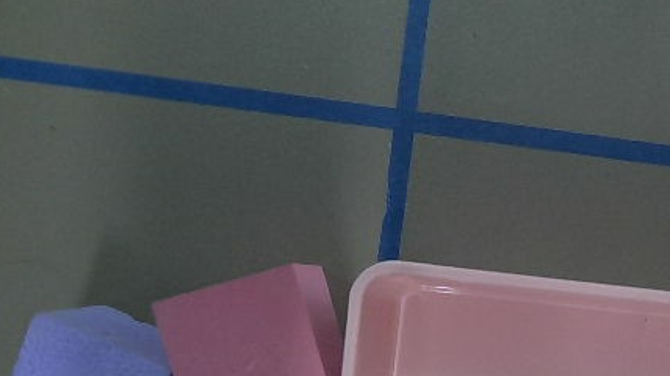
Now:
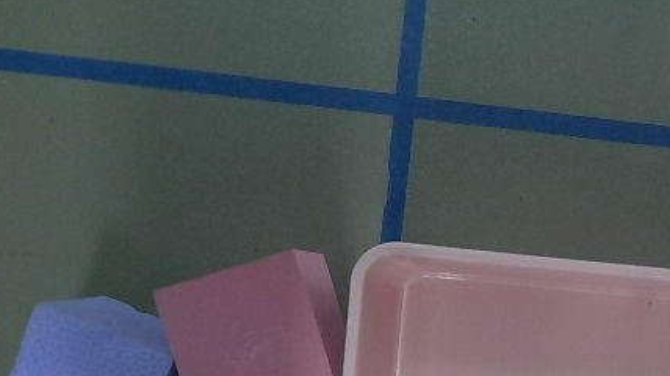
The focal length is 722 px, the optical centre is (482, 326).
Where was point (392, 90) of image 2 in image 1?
[392, 104]
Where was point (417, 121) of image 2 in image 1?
[417, 136]
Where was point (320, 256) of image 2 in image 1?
[318, 268]
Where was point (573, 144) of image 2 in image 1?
[572, 161]
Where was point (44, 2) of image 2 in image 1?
[47, 11]
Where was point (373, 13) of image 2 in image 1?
[375, 27]
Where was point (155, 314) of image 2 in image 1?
[154, 325]
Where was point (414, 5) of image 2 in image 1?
[415, 20]
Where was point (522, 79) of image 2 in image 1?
[522, 95]
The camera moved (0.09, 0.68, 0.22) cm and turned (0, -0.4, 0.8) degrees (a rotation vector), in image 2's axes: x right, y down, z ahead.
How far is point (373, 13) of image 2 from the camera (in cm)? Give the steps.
In image 1: (375, 27)
Lens distortion: small
Corrected for the turn = (375, 27) rotated by (0, 0.4, -0.8) degrees = (376, 29)
Shift in y = 29 - 13 = 16 px
Pixels from centre = 29 - 326 = -297 px
Depth = (focal length * move down - pixels from centre * move ahead) / shift = (722 * 0.68 - (-297) * 0.22) / 16 = (490.96 - (-65.34)) / 16 = 556.3 / 16 = 34.8 cm
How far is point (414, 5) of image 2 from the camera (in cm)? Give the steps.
In image 1: (415, 20)
Lens distortion: small
Corrected for the turn = (415, 20) rotated by (0, 0.4, -0.8) degrees = (416, 21)
Shift in y = 21 - 5 = 16 px
Pixels from centre = 21 - 326 = -305 px
Depth = (focal length * move down - pixels from centre * move ahead) / shift = (722 * 0.68 - (-305) * 0.22) / 16 = (490.96 - (-67.1)) / 16 = 558.06 / 16 = 34.9 cm
